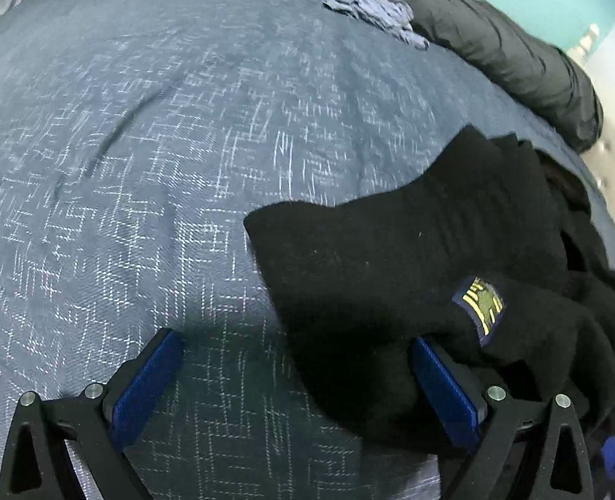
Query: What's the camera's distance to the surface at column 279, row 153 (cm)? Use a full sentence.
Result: Relative to the camera, the surface at column 279, row 153 sits at a depth of 15 cm.
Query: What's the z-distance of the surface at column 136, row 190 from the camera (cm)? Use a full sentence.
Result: The surface at column 136, row 190 has a depth from the camera of 11 cm.
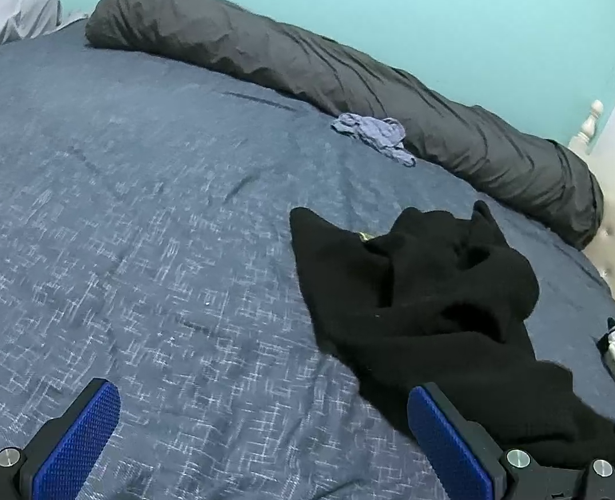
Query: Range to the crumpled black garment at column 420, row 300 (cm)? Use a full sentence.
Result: The crumpled black garment at column 420, row 300 lies at roughly 25 cm from the camera.
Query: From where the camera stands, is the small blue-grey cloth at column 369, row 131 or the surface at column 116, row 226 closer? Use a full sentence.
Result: The nearer to the camera, of the small blue-grey cloth at column 369, row 131 and the surface at column 116, row 226, is the surface at column 116, row 226.
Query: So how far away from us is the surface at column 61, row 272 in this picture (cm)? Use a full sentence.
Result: In this image, the depth of the surface at column 61, row 272 is roughly 21 cm.
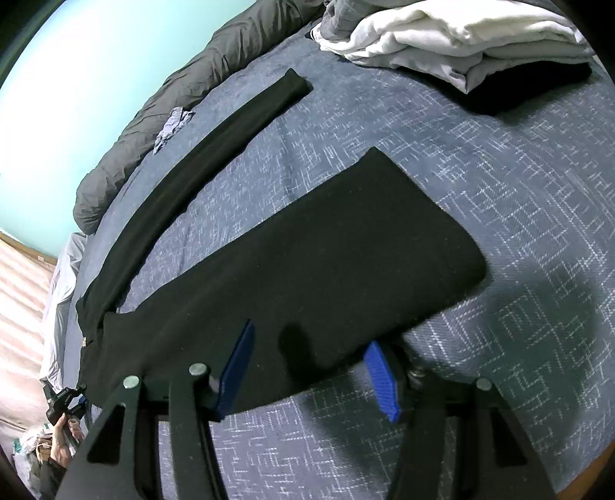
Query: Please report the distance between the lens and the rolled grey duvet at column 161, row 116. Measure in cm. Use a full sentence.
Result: From the viewpoint of this photo, the rolled grey duvet at column 161, row 116 is 69 cm away.
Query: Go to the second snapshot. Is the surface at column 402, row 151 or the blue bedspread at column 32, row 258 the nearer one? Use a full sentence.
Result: Between the surface at column 402, row 151 and the blue bedspread at column 32, row 258, the lens is nearest to the blue bedspread at column 32, row 258.
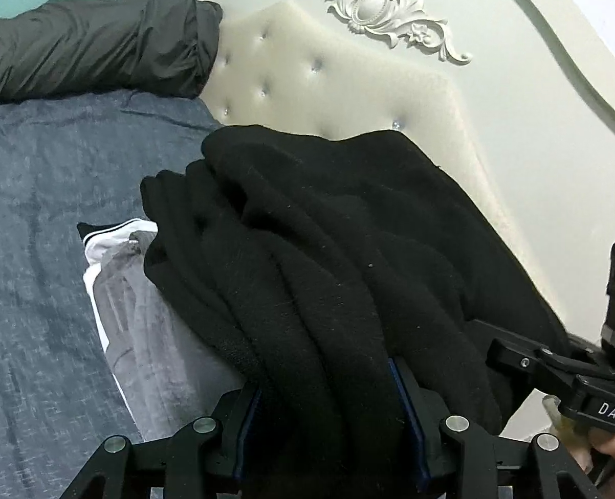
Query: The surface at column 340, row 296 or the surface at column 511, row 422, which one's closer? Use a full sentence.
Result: From the camera's viewpoint, the closer of the surface at column 511, row 422 and the surface at column 340, row 296 is the surface at column 340, row 296.
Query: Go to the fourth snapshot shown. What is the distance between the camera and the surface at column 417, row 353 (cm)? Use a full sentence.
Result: The camera sees the surface at column 417, row 353 at a depth of 11 cm.
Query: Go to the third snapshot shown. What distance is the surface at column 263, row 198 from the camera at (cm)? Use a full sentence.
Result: The photo places the surface at column 263, row 198 at a depth of 22 cm.
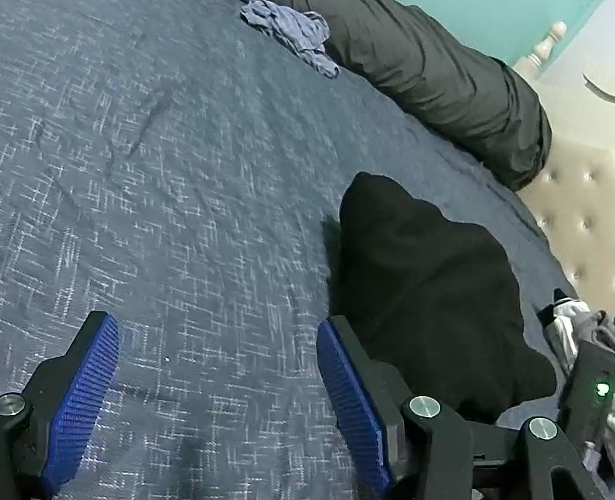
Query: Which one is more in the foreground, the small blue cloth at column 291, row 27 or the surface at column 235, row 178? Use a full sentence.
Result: In the depth comparison of the small blue cloth at column 291, row 27 and the surface at column 235, row 178, the closer one is the surface at column 235, row 178.
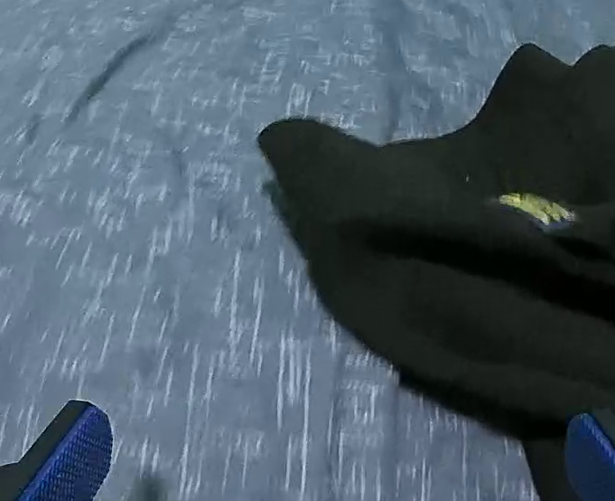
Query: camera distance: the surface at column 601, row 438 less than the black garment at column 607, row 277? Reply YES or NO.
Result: YES
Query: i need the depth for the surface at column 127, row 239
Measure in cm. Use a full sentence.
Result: The camera depth at the surface at column 127, row 239 is 20 cm.
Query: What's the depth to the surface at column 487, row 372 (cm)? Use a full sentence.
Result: Measured from the camera, the surface at column 487, row 372 is 17 cm away.
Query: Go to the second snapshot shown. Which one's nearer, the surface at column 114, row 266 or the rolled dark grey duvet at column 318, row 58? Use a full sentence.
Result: Comparing the surface at column 114, row 266 with the rolled dark grey duvet at column 318, row 58, the nearer to the camera is the surface at column 114, row 266.
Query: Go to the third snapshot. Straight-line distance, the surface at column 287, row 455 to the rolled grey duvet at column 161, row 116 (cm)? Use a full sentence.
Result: The real-world distance between the surface at column 287, row 455 and the rolled grey duvet at column 161, row 116 is approximately 110 cm.
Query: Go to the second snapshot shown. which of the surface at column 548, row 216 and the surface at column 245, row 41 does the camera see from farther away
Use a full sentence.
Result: Seen from the camera, of the surface at column 548, row 216 and the surface at column 245, row 41 the further one is the surface at column 548, row 216.
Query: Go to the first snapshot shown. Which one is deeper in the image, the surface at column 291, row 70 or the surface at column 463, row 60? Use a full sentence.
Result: Between the surface at column 463, row 60 and the surface at column 291, row 70, the object deeper in the scene is the surface at column 463, row 60.
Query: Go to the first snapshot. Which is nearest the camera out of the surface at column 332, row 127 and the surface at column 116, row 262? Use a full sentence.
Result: Between the surface at column 332, row 127 and the surface at column 116, row 262, the one closer to the camera is the surface at column 116, row 262.
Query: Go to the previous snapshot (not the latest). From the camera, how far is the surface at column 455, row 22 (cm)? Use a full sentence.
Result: The distance between the lens and the surface at column 455, row 22 is 113 cm.
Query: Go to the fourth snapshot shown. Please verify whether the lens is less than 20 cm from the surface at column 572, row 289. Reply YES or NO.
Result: NO
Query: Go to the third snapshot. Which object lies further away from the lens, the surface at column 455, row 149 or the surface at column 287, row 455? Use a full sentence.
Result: Ranking the surface at column 455, row 149 and the surface at column 287, row 455 by depth, the farther comes out as the surface at column 455, row 149.
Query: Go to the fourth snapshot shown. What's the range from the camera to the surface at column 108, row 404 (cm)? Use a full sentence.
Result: Relative to the camera, the surface at column 108, row 404 sits at a depth of 22 cm.
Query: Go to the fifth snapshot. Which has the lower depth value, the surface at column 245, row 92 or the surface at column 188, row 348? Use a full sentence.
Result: Checking the surface at column 245, row 92 against the surface at column 188, row 348, the one with less depth is the surface at column 188, row 348.
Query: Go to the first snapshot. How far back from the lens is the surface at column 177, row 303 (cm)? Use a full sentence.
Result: The surface at column 177, row 303 sits 10 cm from the camera.
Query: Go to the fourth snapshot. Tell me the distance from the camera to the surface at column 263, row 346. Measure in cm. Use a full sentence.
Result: The range from the camera to the surface at column 263, row 346 is 9 cm.
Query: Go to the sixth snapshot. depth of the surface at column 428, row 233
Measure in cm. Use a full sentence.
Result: The surface at column 428, row 233 appears at a camera distance of 18 cm.
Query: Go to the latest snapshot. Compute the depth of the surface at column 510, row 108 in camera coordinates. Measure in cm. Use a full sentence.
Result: The camera depth at the surface at column 510, row 108 is 25 cm.
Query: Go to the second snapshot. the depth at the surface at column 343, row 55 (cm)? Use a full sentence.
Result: The estimated depth of the surface at column 343, row 55 from the camera is 91 cm.
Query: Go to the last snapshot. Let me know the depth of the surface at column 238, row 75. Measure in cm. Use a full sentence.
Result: From the lens, the surface at column 238, row 75 is about 27 cm away.
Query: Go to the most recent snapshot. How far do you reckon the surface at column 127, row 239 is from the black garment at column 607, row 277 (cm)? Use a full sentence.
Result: In the real scene, the surface at column 127, row 239 and the black garment at column 607, row 277 are separated by 17 cm, point to point.
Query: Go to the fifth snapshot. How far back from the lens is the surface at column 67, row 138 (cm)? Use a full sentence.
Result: The z-distance from the camera to the surface at column 67, row 138 is 23 cm.
